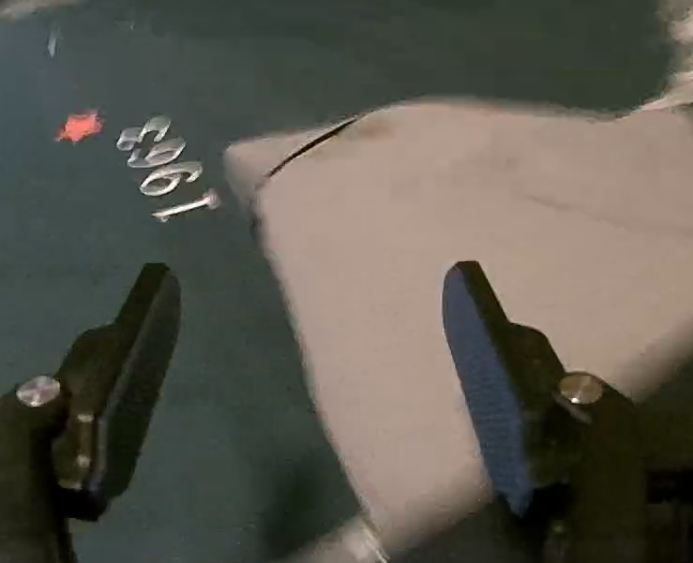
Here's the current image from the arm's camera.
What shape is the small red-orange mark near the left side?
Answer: Star
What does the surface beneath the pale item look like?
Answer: It is a dark, greenish surface.
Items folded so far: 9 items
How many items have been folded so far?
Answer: 9 items have been folded so far.
distance camera the surface at column 208, row 158
Answer: Roughly 11.4 inches.
Is the surface at column 666, row 145 out past 6 inches from the camera? True or false?
Answer: true
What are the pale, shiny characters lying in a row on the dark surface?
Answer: Numerals
Estimate the distance from the camera to the spot located at column 503, row 219.
Answer: Around 8.3 inches.
Okay, the surface at column 307, row 167 versus the surface at column 526, row 488: which one's closer to the camera?
Answer: The surface at column 526, row 488 is closer.
